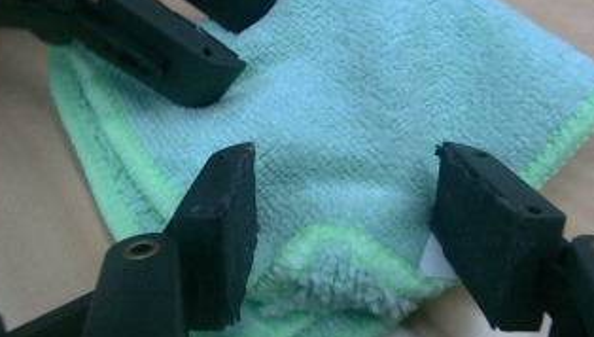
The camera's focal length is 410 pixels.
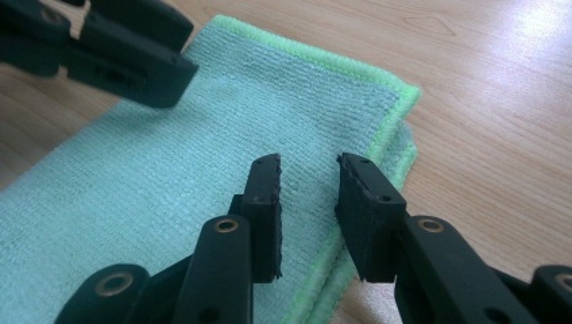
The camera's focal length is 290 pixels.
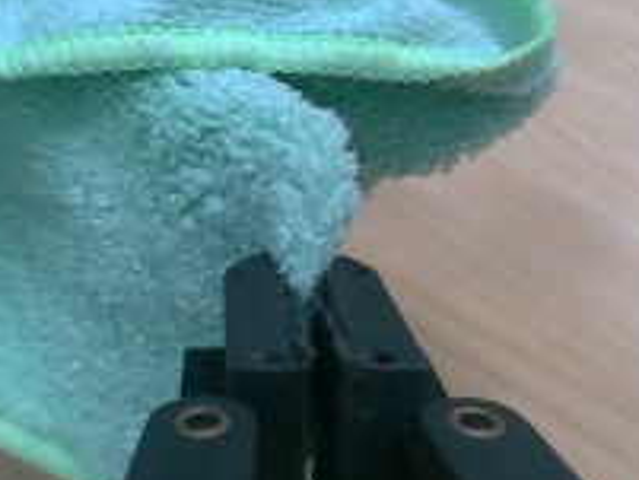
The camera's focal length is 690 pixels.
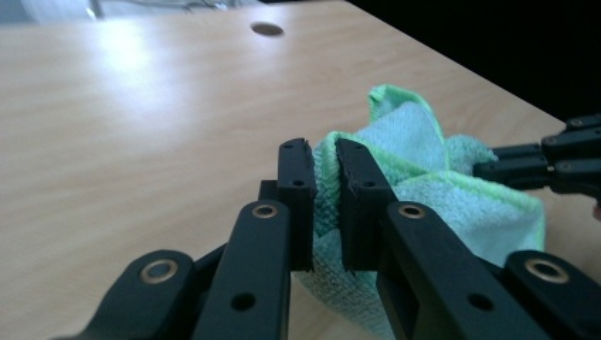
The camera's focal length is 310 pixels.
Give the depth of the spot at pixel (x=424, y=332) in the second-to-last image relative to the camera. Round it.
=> 0.19 metres.
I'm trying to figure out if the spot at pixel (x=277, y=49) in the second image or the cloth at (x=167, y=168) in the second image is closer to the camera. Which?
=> The cloth at (x=167, y=168) in the second image.
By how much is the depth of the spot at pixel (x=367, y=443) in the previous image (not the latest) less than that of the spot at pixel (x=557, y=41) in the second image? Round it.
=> 0.09 metres.
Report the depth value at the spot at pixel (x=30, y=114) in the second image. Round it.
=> 0.15 metres.
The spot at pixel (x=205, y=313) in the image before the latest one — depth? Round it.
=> 0.10 metres.
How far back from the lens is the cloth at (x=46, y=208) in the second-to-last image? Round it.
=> 0.11 metres.
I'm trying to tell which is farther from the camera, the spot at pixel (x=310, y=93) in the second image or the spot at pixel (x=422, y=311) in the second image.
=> The spot at pixel (x=310, y=93) in the second image.
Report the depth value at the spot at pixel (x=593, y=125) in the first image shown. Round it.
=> 0.09 metres.
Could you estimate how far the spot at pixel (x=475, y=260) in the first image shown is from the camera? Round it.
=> 0.07 metres.
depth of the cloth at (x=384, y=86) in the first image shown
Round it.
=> 0.10 metres.
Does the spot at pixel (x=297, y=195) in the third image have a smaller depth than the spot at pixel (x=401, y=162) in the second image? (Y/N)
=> Y.
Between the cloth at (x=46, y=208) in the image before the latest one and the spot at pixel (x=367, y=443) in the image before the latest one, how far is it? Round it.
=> 0.07 metres.
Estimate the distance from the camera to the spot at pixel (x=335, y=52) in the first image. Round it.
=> 0.11 metres.
